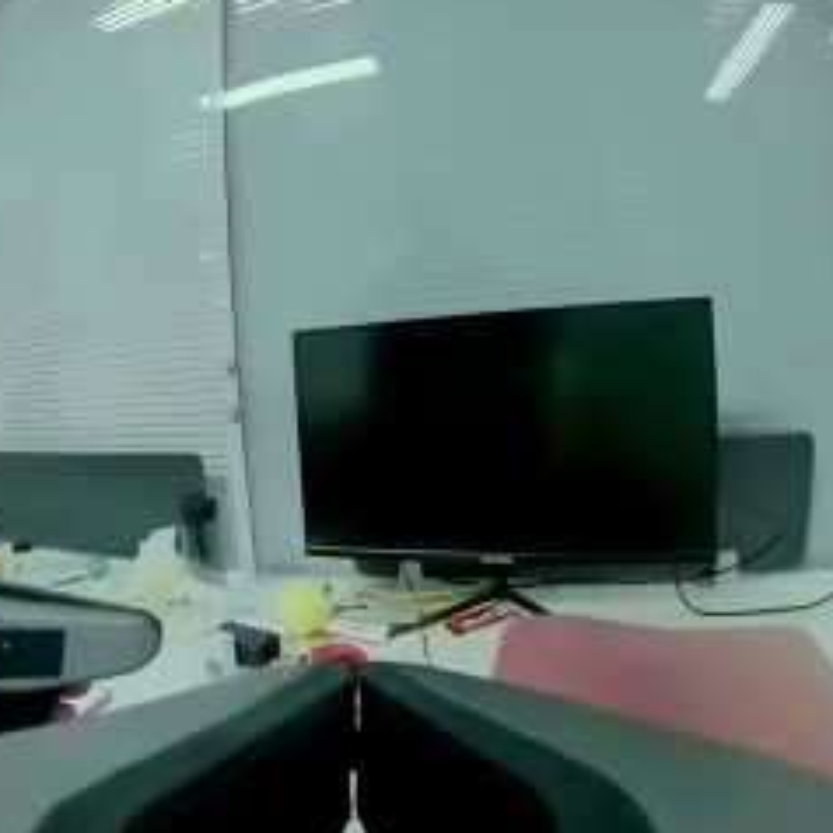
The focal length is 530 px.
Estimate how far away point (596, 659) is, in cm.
62.7
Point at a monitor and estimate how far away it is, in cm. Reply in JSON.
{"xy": [509, 428], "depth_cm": 72.7}
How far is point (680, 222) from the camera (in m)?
0.775
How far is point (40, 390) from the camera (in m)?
1.182
